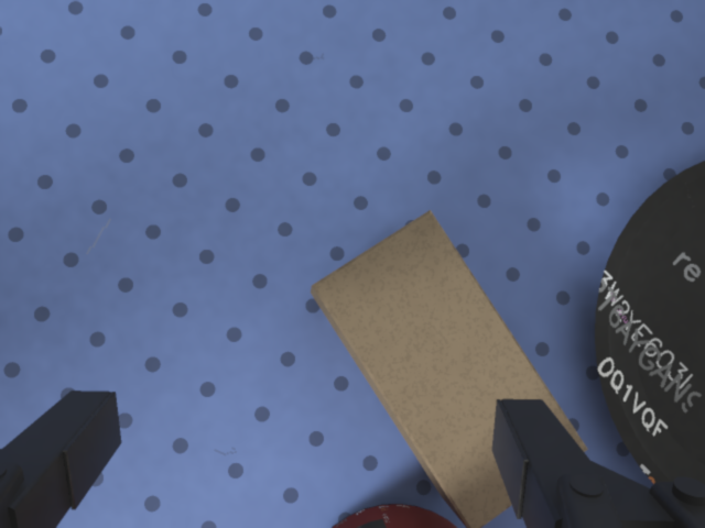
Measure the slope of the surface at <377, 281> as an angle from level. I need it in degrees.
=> Roughly 0 deg
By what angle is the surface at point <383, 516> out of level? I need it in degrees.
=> Roughly 90 deg
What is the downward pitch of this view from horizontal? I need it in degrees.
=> Roughly 82 deg
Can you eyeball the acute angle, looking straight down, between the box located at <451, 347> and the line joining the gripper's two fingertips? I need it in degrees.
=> Roughly 56 deg
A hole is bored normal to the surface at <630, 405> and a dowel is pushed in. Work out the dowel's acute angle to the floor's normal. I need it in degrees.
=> Roughly 30 deg
